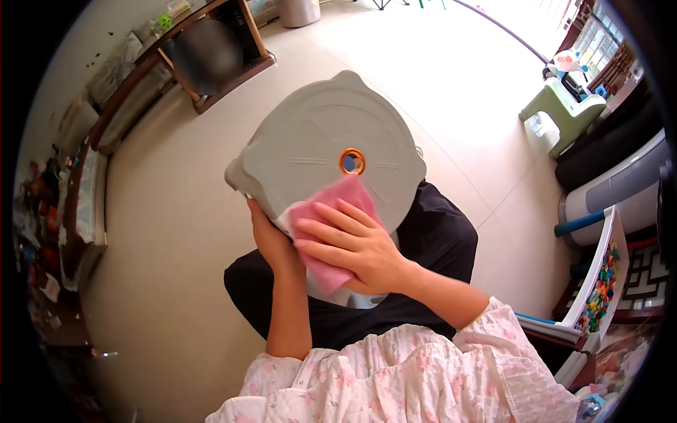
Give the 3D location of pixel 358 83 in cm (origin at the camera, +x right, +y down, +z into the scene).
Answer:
(2.0, -18.6, 26.8)

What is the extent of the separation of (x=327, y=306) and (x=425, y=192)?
0.468m

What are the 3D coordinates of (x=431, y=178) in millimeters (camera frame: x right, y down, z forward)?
(356, -150, 829)

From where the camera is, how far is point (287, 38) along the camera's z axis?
1274 millimetres

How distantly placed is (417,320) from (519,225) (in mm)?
875

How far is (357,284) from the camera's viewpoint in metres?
0.255

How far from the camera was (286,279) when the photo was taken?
0.903 feet

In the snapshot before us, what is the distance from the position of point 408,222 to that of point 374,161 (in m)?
0.432

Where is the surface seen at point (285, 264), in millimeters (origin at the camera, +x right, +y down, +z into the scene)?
(-77, 65, 270)

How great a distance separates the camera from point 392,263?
262 millimetres

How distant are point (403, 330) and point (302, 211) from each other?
0.825ft

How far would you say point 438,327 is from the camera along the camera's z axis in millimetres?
407

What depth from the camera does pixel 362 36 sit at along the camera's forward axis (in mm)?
1273

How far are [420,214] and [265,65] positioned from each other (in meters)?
1.344

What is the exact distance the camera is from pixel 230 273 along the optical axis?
41.2cm

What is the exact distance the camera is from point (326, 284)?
9.34 inches

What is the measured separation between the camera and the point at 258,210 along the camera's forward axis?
0.280 metres

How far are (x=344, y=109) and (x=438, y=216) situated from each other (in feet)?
1.445
